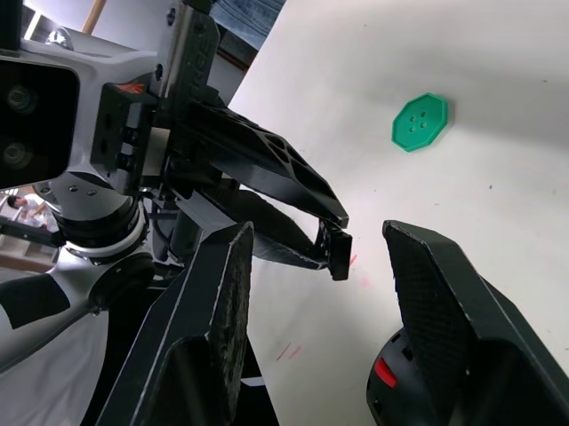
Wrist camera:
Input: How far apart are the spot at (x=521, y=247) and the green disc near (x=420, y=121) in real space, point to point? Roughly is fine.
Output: 120 millimetres.
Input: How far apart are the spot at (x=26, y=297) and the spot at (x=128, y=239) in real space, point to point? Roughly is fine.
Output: 92 millimetres.
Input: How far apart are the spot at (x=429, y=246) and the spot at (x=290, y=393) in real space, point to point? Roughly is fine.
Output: 249 millimetres.
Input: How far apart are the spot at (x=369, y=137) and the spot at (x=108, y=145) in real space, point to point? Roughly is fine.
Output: 227 millimetres.
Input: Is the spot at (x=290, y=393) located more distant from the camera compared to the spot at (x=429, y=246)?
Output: Yes.
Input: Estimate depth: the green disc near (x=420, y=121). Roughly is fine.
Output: 262 millimetres.
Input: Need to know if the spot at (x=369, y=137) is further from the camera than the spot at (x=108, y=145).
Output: Yes.
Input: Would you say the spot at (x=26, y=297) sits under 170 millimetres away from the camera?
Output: No.
